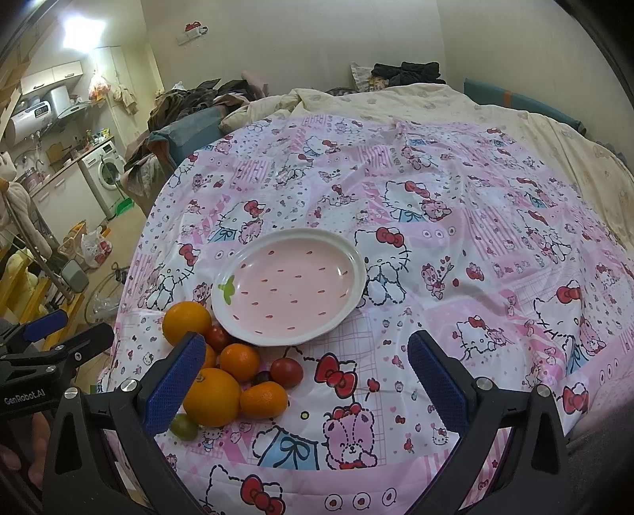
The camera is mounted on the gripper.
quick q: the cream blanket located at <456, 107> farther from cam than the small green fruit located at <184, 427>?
Yes
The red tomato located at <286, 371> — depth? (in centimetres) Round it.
22 cm
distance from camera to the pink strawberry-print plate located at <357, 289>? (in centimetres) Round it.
28 cm
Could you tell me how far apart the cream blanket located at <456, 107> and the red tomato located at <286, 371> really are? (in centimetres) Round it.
125 cm
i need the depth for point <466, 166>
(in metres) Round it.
0.45 m
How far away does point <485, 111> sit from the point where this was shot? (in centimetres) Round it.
70 cm
